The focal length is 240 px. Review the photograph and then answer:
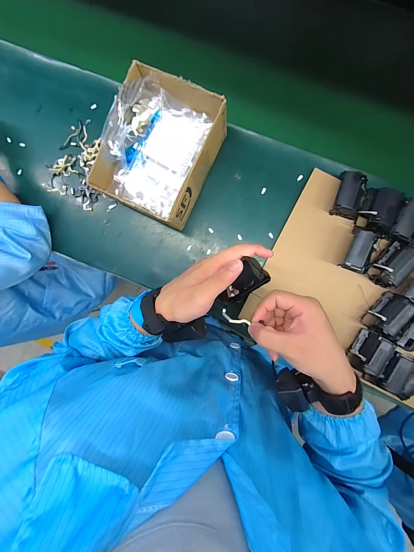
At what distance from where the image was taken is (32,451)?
0.642 feet

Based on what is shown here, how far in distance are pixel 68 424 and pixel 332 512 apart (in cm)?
27.6

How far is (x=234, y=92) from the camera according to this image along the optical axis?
1.641ft

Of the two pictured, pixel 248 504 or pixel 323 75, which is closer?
pixel 248 504

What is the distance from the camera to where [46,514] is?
0.161 meters

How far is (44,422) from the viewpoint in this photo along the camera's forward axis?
0.695 feet

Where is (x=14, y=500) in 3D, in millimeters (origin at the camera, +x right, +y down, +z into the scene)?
(-138, 161, 172)

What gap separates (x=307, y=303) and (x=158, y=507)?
23.0 centimetres

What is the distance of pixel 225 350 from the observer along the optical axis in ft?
1.402

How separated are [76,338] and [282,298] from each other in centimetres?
30.6

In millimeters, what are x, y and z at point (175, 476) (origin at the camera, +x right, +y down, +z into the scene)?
(-25, 160, 191)

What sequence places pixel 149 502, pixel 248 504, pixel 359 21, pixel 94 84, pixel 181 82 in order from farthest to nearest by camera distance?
pixel 359 21 → pixel 94 84 → pixel 181 82 → pixel 248 504 → pixel 149 502

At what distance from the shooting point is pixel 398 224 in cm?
38.4

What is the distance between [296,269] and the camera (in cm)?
44.0

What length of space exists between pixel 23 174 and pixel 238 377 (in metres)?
0.562

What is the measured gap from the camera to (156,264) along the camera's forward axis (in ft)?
1.525

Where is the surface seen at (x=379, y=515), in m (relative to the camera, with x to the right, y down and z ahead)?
(0.208, 0.290, 0.291)

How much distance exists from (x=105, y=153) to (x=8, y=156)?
0.901ft

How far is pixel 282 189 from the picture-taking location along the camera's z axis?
0.438 meters

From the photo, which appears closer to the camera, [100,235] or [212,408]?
[212,408]

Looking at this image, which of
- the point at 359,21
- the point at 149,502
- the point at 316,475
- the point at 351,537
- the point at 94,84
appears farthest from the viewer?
the point at 359,21

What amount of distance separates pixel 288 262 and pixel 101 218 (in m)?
0.369

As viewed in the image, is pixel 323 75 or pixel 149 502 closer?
pixel 149 502
